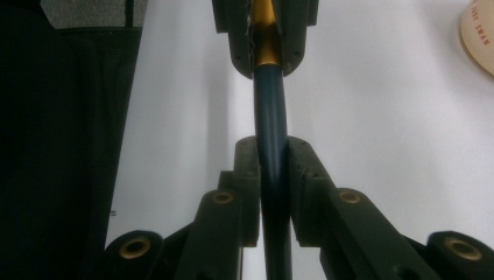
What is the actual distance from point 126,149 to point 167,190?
0.037m

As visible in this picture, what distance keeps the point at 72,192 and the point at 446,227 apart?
24.5cm

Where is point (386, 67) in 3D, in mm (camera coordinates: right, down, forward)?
(111, -57, 200)

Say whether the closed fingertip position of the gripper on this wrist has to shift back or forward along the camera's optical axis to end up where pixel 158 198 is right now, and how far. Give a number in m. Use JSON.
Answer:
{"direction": "forward", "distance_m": 0.036}

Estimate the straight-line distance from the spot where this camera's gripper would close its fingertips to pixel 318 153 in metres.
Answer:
0.068

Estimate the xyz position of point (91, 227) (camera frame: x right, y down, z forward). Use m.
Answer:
(-0.103, 0.058, 0.168)

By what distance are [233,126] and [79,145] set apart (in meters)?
0.117

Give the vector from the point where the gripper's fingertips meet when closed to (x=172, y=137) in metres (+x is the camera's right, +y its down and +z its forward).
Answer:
(-0.057, -0.008, 0.050)

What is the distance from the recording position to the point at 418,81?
199 millimetres

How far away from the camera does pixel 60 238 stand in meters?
0.157

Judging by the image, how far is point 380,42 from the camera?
0.685 ft

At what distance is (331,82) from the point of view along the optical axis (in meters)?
0.190

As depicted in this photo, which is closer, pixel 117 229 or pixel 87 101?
pixel 117 229

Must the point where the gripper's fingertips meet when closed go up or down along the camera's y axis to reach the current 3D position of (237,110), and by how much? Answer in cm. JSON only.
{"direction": "up", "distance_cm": 2.7}

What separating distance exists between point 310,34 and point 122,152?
0.166m

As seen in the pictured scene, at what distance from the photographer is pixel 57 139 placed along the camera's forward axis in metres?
0.178

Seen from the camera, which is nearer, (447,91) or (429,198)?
(429,198)

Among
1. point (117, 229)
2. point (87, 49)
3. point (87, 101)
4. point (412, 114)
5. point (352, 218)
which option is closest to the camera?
point (352, 218)

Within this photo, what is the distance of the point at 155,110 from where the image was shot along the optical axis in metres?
0.168

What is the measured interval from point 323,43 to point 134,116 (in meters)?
0.153

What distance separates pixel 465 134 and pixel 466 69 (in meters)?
0.063

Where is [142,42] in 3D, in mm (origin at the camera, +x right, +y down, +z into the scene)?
(-76, -72, 185)

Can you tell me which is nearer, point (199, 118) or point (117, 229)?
point (117, 229)

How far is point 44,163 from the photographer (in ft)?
0.548

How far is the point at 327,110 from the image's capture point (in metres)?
0.181

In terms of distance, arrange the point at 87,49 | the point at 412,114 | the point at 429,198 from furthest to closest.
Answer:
the point at 87,49
the point at 412,114
the point at 429,198

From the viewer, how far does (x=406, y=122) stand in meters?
0.184
